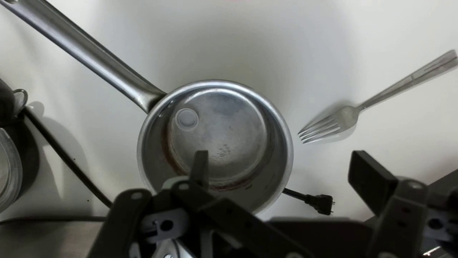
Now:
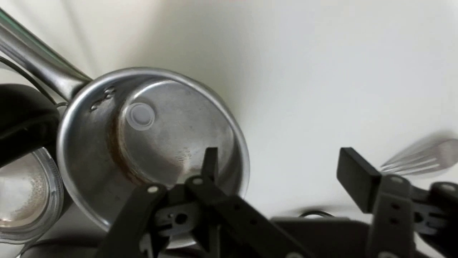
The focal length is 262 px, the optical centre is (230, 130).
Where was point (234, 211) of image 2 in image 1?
on the gripper
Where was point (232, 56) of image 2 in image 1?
[166, 45]
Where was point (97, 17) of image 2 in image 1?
hidden
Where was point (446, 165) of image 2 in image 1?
[346, 127]
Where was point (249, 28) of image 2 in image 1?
[178, 21]
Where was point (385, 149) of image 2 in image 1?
[299, 117]
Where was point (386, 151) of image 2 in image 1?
[301, 119]
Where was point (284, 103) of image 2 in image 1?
hidden
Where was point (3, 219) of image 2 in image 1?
out of view
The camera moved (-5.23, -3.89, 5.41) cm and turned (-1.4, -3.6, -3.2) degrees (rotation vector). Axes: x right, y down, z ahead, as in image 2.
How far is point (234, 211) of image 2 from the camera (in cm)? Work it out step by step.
In image 1: it moves with the camera, so can't triangulate
Depth by eye ~ 9.1 cm
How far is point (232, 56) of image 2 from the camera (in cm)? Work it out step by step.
In image 1: (166, 45)
Lens distortion: small
With the camera's turn undone = (166, 45) rotated by (1.4, 3.6, 3.2) degrees = (188, 36)
Shift in x = 188 - 232 = -44 px
Pixels from centre = 188 - 230 = -42 px
Depth = (focal length * move right - pixels from centre * move ahead) / shift = (262 * (-5.23) - (-42) * 5.41) / (-44) = (-1370.26 - (-227.22)) / (-44) = -1143.04 / (-44) = 26.0 cm
